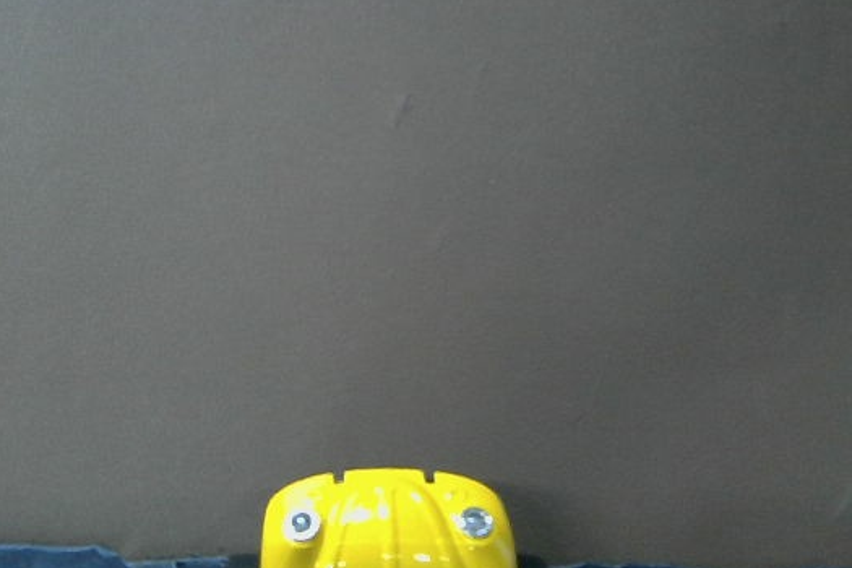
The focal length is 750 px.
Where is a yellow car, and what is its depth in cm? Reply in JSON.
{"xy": [362, 521], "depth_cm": 13.4}
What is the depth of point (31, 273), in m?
0.18
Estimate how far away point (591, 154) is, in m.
0.18
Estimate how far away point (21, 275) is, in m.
0.18
